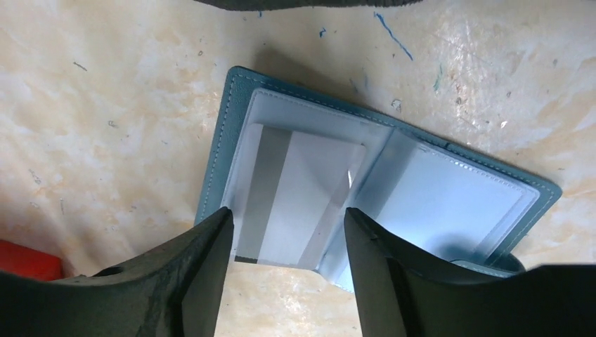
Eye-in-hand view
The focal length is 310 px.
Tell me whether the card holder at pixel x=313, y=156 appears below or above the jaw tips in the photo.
Above.
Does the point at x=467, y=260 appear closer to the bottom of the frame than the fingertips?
Yes.
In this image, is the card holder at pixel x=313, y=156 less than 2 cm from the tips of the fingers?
No.
